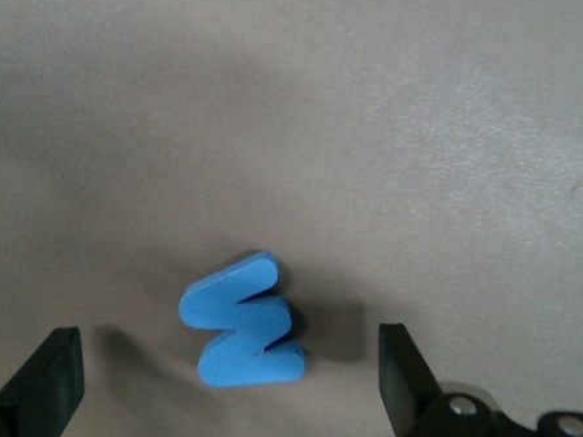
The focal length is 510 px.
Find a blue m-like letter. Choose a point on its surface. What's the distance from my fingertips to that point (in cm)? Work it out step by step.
Where the fingertips would meet: at (231, 333), depth: about 16.4 cm
Blue m-like letter: at (219, 303), depth: about 14.9 cm
Forward = object depth - fingertip depth = 14.9 - 16.4 = -1.5 cm
Right of the fingertips: about -0.2 cm
Down from the fingertips: about -1.4 cm
Straight-line distance = sqrt(forward^2 + right^2 + down^2) = sqrt((-1.5)^2 + (-0.2)^2 + (-1.4)^2) = 2.1 cm
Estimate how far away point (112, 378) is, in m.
0.16
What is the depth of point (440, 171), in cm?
15.3
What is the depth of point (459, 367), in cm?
15.7
